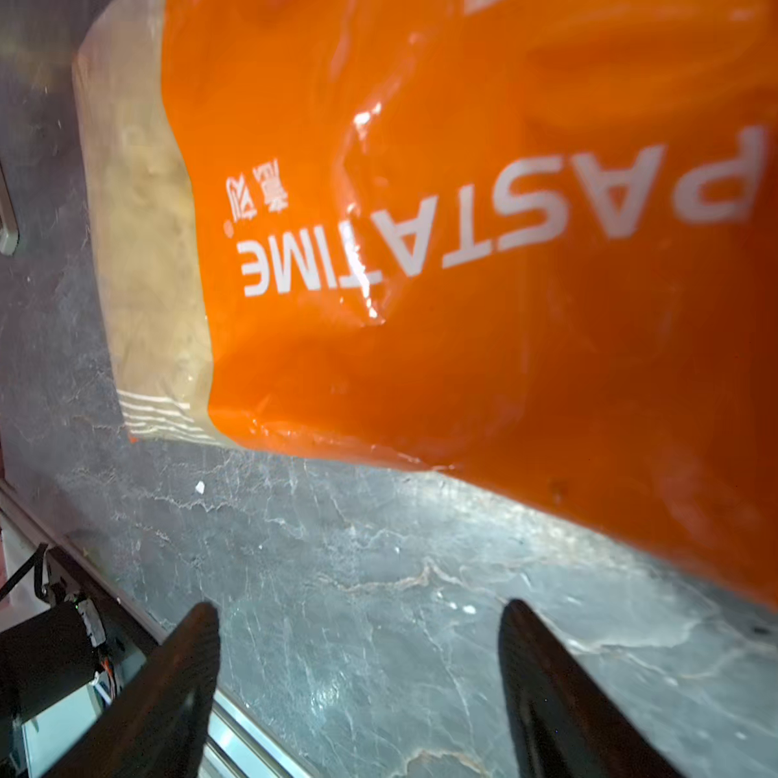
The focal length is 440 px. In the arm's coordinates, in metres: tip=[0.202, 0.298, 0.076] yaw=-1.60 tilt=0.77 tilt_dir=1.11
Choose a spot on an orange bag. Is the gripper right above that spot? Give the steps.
Orange bag: at (531, 214)
Going straight down, the gripper lands at: (476, 516)
Offset right in the image ≈ 0.024 m
Offset up in the image ≈ 0.081 m
Image right, in the arm's axes = (cos(yaw), sin(yaw)) = (cos(-1.60), sin(-1.60)) = (-0.029, -1.000)
Image up, in the arm's axes = (-sin(yaw), cos(yaw)) = (1.000, -0.029)
Move = offset right × image right + offset up × image up = 0.024 × (-0.029, -1.000) + 0.081 × (1.000, -0.029) = (0.080, -0.026) m
Goal = tip + move = (0.202, 0.298) + (0.080, -0.026) = (0.282, 0.272) m
Length of the move = √(0.080² + (-0.026)²) = 0.084 m
Lined up (within 0.02 m)? 0.084 ≥ 0.02, so no
